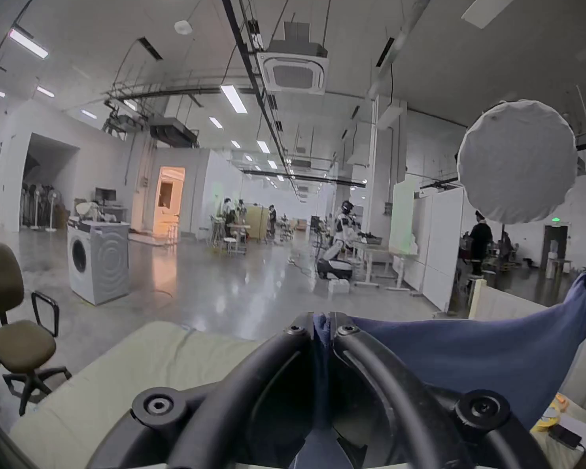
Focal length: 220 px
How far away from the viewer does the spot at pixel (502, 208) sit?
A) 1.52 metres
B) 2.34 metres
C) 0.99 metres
C
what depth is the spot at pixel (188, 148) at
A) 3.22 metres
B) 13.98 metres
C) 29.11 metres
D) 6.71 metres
D
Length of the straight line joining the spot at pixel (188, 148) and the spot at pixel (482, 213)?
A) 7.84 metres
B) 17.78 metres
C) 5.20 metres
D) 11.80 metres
A
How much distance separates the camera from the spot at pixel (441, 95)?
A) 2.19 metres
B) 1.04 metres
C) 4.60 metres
C
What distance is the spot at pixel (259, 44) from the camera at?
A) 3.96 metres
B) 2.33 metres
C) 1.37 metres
A
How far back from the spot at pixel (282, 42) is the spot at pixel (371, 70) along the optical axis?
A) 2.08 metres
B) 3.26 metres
A
